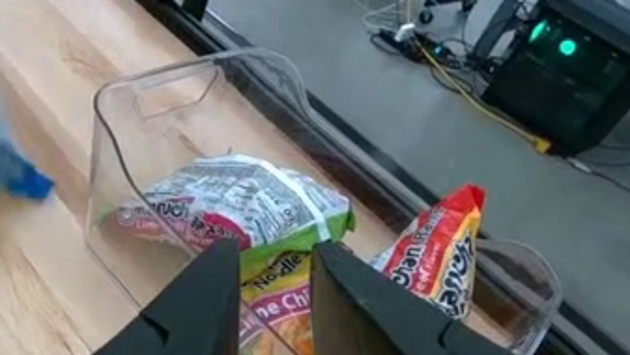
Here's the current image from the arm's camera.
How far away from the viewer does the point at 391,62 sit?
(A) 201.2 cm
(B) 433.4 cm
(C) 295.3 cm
C
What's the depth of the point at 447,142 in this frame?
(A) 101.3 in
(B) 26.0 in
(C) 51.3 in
A
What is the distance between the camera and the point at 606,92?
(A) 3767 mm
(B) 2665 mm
B
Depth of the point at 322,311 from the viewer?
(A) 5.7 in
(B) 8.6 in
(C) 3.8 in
C
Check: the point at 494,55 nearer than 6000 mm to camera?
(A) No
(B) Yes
B
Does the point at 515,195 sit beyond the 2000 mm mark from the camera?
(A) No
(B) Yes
B
